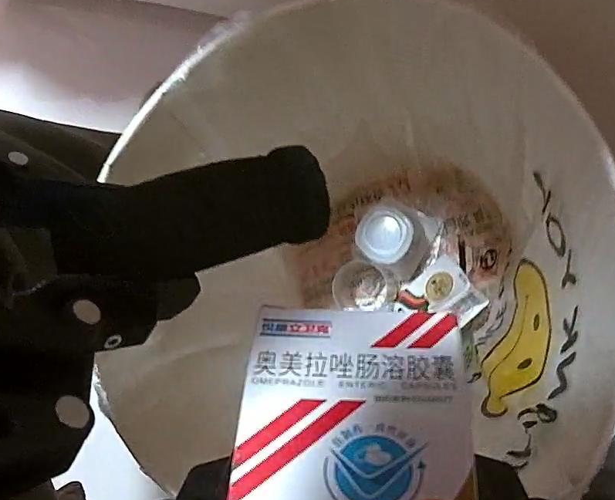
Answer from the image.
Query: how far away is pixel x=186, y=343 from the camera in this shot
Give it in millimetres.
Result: Roughly 285 millimeters
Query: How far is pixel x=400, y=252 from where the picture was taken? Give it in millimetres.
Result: Roughly 383 millimeters
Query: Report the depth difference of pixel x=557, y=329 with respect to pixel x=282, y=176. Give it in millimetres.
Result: Roughly 84 millimeters
